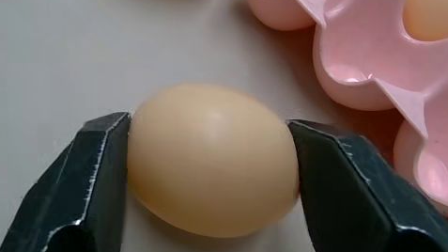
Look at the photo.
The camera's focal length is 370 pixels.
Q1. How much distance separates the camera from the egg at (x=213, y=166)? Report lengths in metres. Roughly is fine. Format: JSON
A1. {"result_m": 0.08}

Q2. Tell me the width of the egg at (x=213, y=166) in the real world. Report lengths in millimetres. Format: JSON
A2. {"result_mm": 41}

